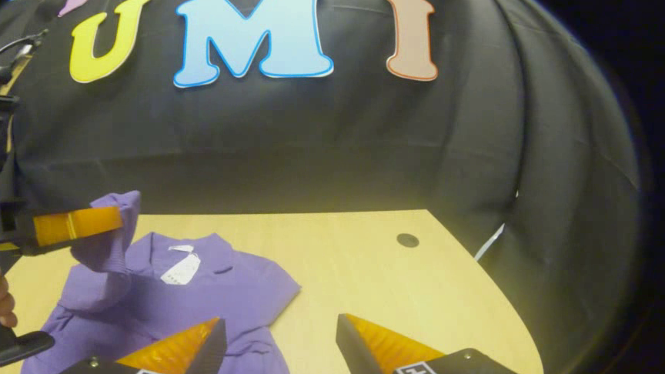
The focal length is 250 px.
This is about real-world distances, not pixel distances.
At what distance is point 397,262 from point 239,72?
52.2 cm

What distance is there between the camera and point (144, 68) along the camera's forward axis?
393 millimetres

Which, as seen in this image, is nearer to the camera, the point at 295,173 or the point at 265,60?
the point at 265,60

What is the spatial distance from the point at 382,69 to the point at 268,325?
566 millimetres

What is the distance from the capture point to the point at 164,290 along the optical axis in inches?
10.52

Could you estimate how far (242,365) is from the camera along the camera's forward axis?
0.632 ft

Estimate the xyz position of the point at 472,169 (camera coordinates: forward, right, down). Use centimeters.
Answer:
(60.0, 39.1, -6.2)

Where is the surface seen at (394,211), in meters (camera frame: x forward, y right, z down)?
(0.626, 0.163, 0.067)

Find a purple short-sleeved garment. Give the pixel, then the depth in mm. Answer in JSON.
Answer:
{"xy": [212, 295], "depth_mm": 281}

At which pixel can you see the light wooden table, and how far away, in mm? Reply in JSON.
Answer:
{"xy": [388, 280], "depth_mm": 383}

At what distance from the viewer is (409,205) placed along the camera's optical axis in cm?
65.4

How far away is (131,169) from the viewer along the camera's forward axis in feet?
1.55

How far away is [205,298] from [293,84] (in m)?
0.47

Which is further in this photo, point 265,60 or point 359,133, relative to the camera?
point 359,133

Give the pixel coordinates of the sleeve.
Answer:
[111, 242]

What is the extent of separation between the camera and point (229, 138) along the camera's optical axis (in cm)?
49.0

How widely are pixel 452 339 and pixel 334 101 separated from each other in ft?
1.73

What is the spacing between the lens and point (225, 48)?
1.352 feet

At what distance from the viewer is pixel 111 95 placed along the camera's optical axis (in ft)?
1.28
